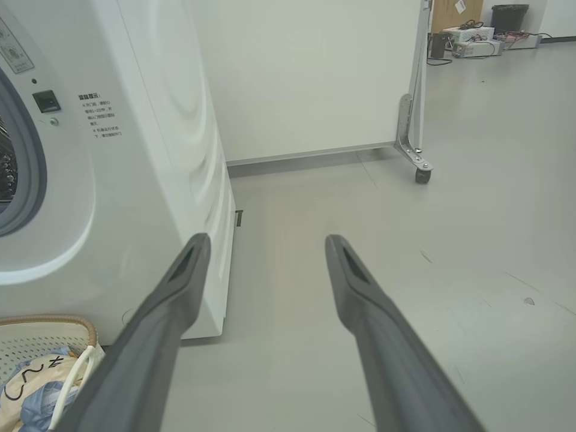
Question: Which is closer to where the photo was taken from, the point at [89, 72] or the point at [133, 178]? Tell me briefly.
Answer: It's the point at [89, 72].

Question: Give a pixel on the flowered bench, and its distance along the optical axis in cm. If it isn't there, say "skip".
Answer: skip

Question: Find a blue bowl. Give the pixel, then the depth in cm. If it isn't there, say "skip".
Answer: skip

